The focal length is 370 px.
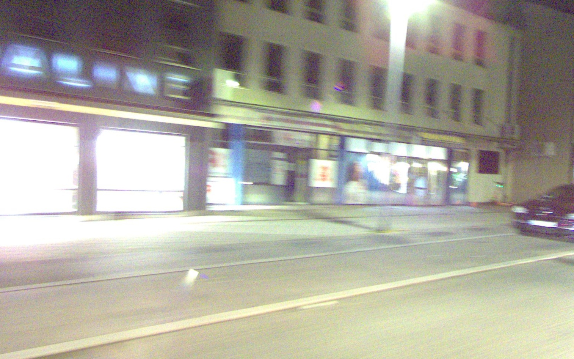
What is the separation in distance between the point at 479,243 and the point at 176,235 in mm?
6770

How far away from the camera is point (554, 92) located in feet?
67.1

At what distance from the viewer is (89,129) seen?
965 centimetres

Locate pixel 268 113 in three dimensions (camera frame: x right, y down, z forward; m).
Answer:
(-0.71, -2.41, 14.11)

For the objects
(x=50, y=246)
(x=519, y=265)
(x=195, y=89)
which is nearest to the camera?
(x=50, y=246)

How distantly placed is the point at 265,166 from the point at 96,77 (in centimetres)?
698

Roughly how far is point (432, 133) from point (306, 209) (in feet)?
23.7

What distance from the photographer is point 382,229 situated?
9974 millimetres

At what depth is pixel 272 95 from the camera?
46.9ft

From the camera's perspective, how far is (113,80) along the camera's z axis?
10.0 metres

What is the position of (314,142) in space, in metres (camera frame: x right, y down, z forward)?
(1.12, -1.46, 15.67)

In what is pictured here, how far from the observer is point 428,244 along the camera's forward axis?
325 inches

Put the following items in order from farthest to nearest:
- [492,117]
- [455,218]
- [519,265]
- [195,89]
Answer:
1. [492,117]
2. [455,218]
3. [195,89]
4. [519,265]

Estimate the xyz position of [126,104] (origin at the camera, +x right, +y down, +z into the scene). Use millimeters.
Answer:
(-4218, -1890, 9558)

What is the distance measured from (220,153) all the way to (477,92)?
15.2 meters

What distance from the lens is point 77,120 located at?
949 centimetres

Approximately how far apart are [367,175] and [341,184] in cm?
153

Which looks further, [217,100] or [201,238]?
[217,100]

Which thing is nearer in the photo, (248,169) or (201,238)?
(201,238)

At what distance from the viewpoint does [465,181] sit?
67.8 feet

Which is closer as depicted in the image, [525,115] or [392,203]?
[392,203]

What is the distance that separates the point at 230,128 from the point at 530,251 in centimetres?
964

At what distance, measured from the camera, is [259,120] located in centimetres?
1387
